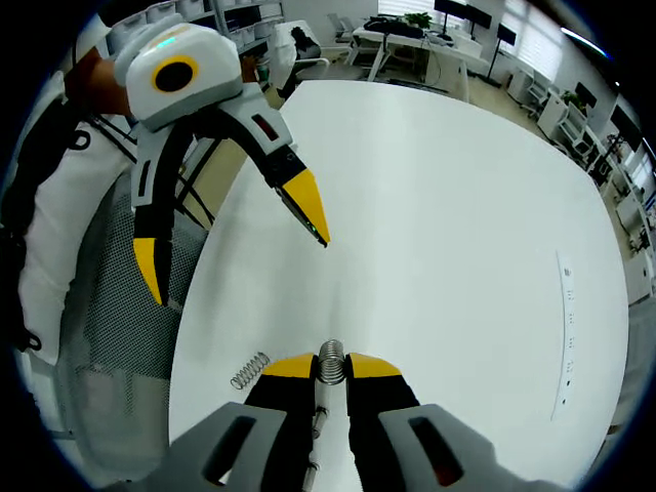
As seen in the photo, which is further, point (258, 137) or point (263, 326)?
point (263, 326)

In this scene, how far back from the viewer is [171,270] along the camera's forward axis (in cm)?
23.9

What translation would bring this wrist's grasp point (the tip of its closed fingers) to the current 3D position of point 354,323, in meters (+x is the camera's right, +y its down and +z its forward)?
(0.018, 0.010, 0.089)

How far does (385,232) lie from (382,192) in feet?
0.21

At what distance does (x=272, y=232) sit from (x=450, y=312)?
0.23 metres

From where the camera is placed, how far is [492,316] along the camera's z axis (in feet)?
0.66

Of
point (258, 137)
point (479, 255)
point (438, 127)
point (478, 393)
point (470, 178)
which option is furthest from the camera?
point (438, 127)

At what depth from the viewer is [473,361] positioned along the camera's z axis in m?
0.18

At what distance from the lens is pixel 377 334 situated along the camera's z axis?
208 mm

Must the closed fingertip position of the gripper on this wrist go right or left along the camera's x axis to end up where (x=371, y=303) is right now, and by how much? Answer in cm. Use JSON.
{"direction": "right", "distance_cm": 3.7}

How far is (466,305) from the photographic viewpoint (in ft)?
0.69

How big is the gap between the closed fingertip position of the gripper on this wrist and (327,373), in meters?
0.03

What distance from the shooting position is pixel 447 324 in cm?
20.5

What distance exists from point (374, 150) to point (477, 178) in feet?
0.60

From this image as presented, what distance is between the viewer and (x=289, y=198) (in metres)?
0.13

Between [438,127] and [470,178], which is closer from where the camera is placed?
[470,178]

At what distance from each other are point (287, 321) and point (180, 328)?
150 mm

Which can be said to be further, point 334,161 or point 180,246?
point 334,161

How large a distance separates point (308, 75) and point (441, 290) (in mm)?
1790

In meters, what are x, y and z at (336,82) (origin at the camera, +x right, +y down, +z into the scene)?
(0.011, -0.466, 0.451)

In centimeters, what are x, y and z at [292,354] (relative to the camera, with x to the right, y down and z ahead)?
(-4.1, 10.4, 20.4)

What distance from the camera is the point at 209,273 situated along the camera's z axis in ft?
0.81

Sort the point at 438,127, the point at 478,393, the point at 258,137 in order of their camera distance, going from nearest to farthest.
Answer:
1. the point at 258,137
2. the point at 478,393
3. the point at 438,127

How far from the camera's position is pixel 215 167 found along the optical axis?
140.6cm

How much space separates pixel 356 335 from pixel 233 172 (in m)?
1.52

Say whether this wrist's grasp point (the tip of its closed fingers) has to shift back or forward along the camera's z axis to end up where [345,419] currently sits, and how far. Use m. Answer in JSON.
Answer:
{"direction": "forward", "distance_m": 0.046}

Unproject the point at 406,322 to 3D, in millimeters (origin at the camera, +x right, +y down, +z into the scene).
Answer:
(78, 73, 211)
